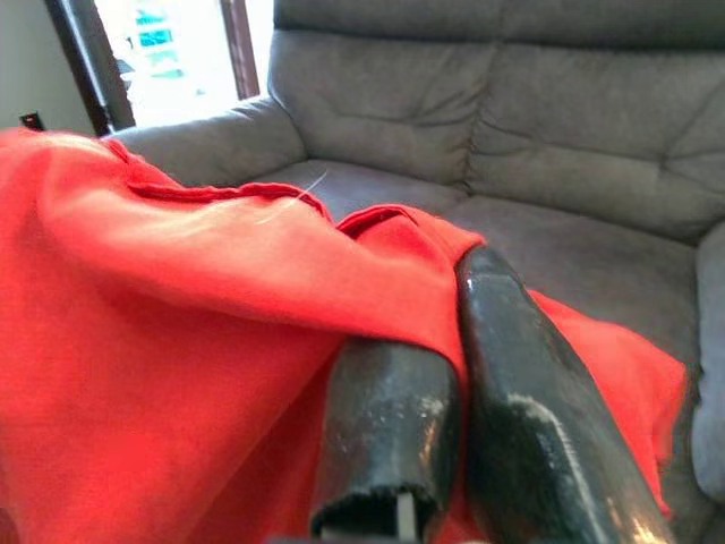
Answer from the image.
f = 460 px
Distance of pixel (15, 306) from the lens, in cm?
9.9
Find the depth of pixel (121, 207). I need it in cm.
10.2
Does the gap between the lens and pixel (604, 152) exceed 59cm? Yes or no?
yes
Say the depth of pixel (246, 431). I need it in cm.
8.1
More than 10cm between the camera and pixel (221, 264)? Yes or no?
no
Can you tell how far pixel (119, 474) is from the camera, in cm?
8.5
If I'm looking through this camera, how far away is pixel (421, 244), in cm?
7.7
